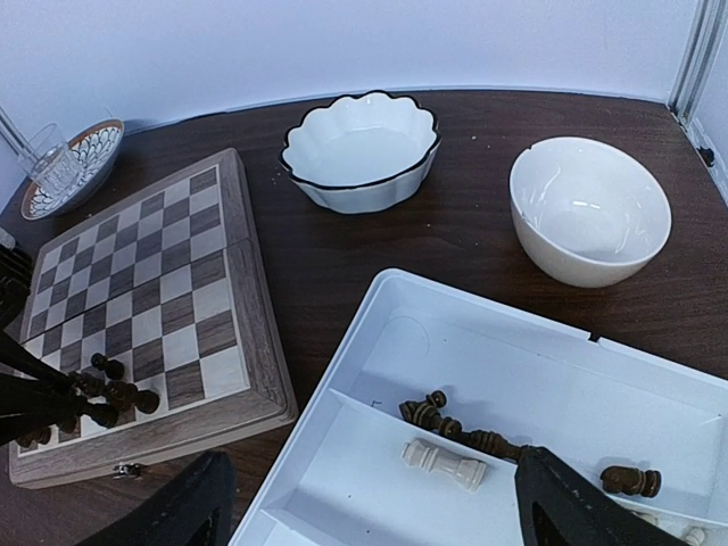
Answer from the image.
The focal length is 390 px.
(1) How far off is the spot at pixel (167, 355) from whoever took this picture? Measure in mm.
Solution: 249
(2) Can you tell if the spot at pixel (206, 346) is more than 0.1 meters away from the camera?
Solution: Yes.
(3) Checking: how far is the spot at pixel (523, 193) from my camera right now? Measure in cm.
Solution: 25.1
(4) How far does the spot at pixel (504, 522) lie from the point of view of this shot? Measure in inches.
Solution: 7.0
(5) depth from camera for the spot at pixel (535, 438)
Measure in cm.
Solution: 20.1
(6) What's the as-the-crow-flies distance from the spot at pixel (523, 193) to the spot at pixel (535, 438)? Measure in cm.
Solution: 16.2
